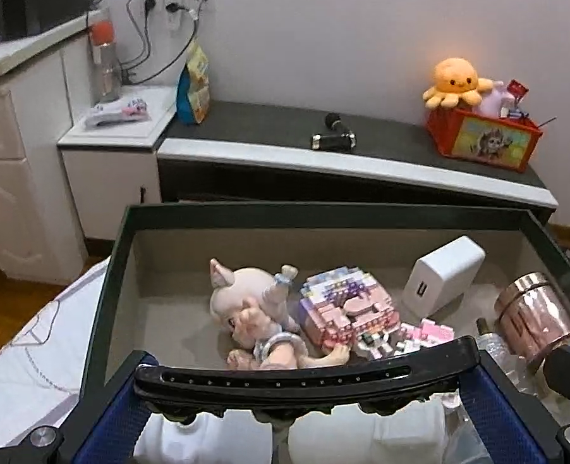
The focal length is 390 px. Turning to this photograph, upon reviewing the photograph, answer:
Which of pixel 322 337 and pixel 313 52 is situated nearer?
pixel 322 337

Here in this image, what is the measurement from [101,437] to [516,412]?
0.315ft

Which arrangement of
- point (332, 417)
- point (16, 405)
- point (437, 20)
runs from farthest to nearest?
point (437, 20) → point (16, 405) → point (332, 417)

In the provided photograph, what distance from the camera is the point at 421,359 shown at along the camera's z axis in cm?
9.6

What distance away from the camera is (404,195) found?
39.11 inches

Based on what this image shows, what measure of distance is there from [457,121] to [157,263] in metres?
1.034

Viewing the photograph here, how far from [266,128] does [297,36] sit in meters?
0.316

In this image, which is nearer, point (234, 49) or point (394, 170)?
point (394, 170)

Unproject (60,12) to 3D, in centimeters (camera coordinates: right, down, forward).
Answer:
(-64.1, -61.9, 83.8)

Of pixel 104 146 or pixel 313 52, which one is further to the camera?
pixel 313 52

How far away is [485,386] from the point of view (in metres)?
0.086

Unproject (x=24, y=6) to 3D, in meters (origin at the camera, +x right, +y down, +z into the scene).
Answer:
(-0.682, -0.587, 0.712)

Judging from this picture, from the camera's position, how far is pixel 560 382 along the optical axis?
113mm

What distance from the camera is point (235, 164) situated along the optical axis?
96.5cm

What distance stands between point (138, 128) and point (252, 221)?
88.2 centimetres

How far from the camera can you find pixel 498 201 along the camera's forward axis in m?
0.989

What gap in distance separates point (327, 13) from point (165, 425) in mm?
1181

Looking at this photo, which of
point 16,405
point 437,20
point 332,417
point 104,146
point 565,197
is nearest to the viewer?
point 332,417

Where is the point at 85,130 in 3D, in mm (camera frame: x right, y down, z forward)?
(-561, -285, 967)

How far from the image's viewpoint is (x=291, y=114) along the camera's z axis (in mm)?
1190

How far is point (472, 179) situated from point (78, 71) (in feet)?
3.879

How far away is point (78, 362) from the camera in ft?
0.633

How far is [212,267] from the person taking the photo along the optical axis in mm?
197
